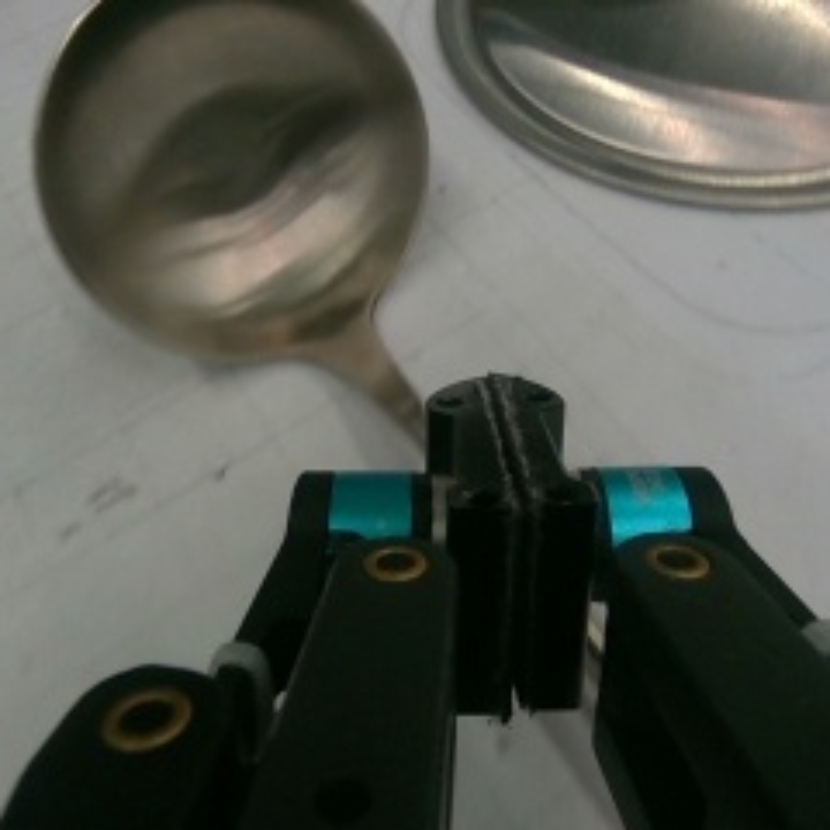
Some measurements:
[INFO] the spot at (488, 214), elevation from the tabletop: 0 millimetres
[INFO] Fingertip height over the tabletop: 23 millimetres
